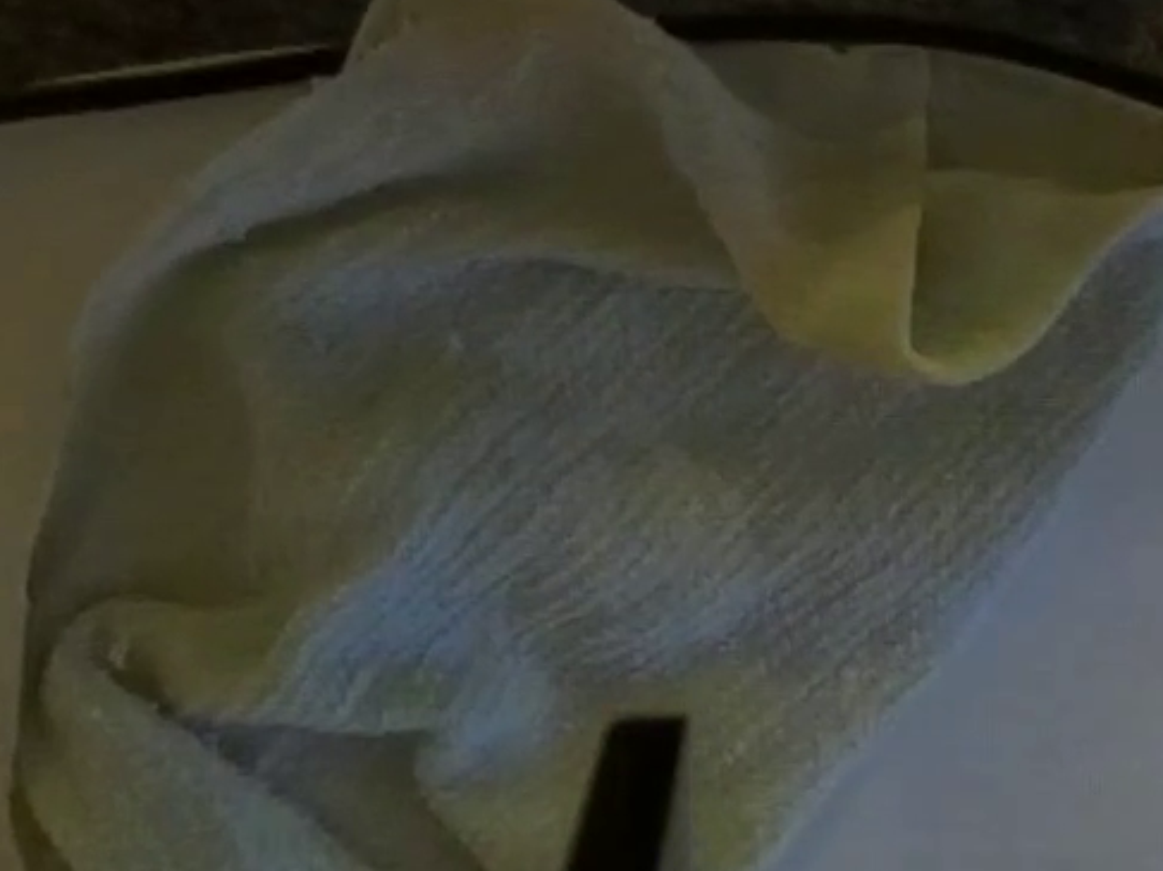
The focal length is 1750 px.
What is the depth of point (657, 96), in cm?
34.2
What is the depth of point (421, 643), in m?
0.386
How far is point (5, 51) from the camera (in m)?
1.104
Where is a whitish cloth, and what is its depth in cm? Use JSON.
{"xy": [607, 351], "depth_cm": 37.7}
